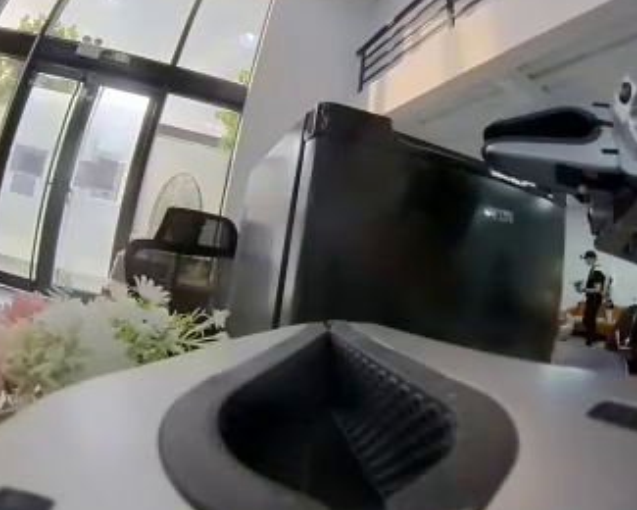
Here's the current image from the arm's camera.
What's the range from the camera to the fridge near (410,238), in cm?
Approximately 24.8 cm.

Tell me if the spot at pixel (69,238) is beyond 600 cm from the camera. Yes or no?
No.

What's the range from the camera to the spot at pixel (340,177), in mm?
Approximately 225 mm.

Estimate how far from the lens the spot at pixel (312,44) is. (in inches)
Approximately 122.8 in.

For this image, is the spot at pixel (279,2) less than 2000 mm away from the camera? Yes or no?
No.

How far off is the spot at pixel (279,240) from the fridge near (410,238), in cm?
Approximately 11.7 cm.

